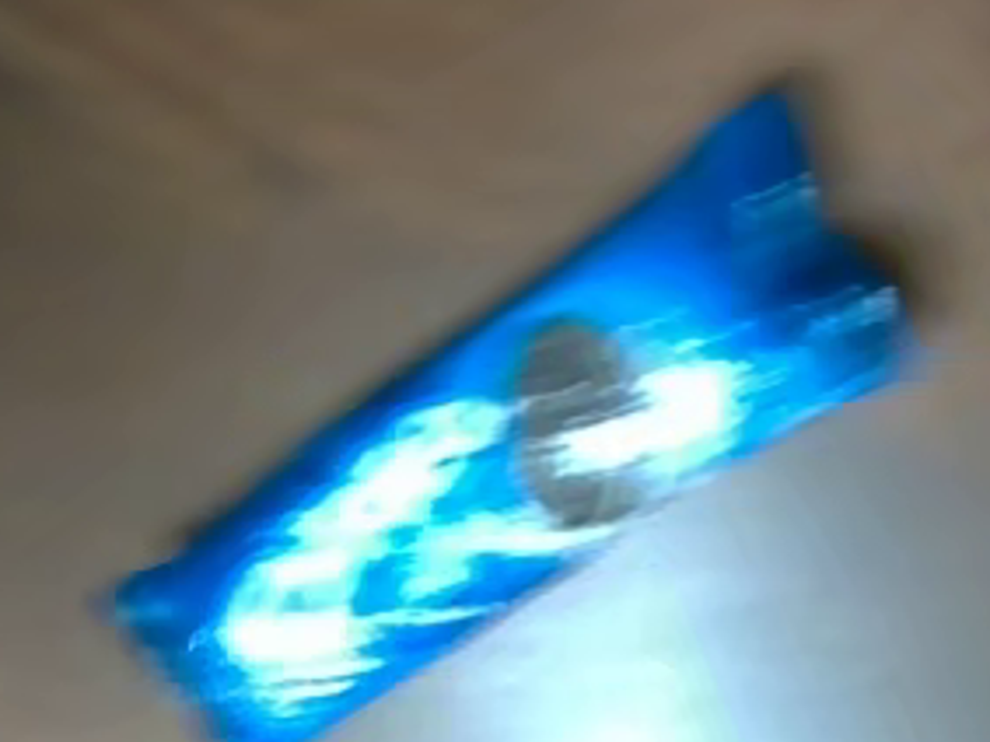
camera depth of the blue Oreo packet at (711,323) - 22.5 cm
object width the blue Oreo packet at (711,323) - 5.5 cm
